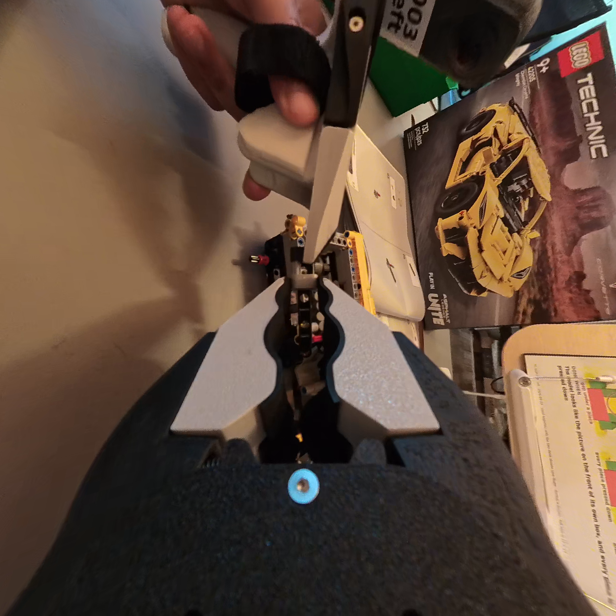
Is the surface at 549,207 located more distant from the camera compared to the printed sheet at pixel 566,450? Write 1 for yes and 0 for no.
1
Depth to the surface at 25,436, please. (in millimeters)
111 millimeters
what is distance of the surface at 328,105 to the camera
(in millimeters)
117 millimeters
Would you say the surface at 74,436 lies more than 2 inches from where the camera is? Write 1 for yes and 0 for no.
1
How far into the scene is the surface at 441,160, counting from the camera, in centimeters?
45.1 centimeters
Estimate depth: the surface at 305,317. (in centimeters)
15.7 centimeters
